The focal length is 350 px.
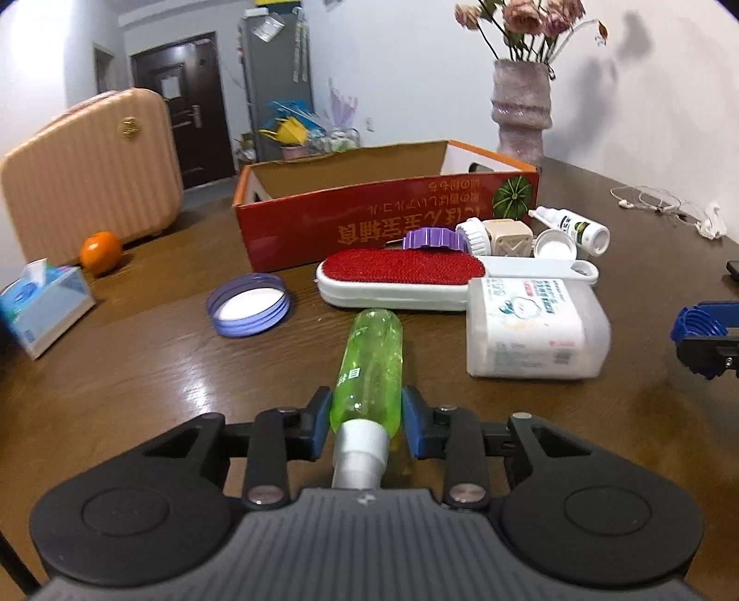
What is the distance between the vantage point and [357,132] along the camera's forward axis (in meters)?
1.977

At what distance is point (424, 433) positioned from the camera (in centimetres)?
9.8

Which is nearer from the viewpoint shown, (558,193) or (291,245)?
(291,245)

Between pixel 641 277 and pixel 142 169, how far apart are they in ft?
2.103

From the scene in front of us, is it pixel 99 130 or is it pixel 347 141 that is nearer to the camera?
pixel 99 130

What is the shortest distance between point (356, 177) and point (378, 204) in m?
0.228

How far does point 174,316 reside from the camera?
27.7cm

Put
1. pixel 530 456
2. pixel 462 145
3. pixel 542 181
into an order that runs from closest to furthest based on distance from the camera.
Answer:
1. pixel 530 456
2. pixel 462 145
3. pixel 542 181

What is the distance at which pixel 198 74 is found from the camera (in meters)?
3.314

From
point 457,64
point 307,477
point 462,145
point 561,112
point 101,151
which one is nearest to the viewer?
point 307,477

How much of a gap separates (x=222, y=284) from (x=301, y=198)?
0.115 metres

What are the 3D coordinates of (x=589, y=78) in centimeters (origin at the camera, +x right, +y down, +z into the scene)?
(53.0, -54.9, 56.0)

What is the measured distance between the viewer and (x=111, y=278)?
0.362m

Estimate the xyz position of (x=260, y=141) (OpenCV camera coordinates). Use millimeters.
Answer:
(-964, -1486, 2739)

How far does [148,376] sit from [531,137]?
2.498 ft

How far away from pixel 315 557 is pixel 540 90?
775 millimetres

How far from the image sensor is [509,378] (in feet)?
0.640

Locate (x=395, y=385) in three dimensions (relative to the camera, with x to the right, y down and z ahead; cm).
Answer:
(1.2, 3.3, 14.5)

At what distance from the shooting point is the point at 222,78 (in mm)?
3469

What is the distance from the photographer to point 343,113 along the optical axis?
2098mm

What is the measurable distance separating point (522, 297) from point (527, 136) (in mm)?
599

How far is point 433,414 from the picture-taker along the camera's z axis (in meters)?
0.107

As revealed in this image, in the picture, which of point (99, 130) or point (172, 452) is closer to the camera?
point (172, 452)
